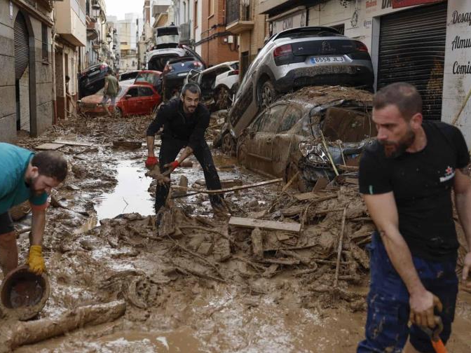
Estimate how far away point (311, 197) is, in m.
5.840
